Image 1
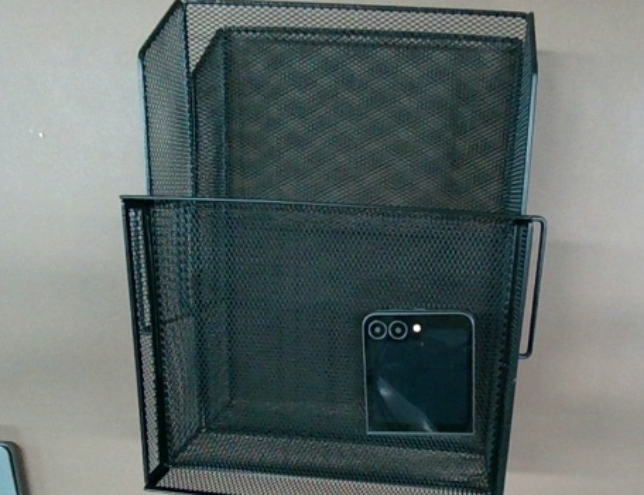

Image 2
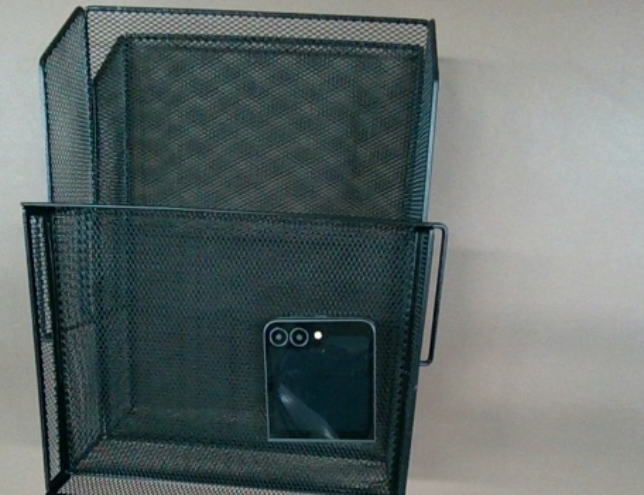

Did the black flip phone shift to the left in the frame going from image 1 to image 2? yes
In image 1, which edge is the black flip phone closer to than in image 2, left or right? right
